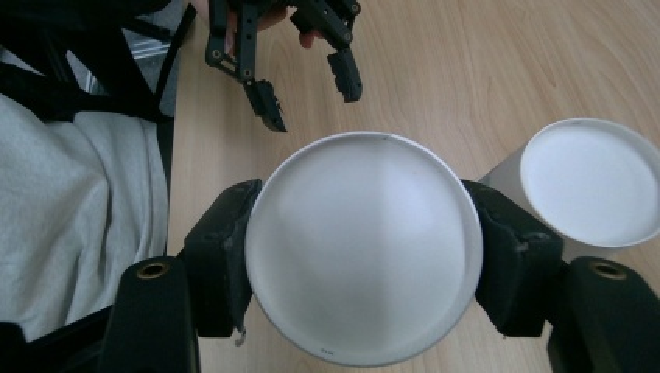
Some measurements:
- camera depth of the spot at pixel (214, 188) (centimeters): 35
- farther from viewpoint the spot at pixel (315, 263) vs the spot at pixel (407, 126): spot at pixel (407, 126)
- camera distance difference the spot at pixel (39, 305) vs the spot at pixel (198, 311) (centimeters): 21
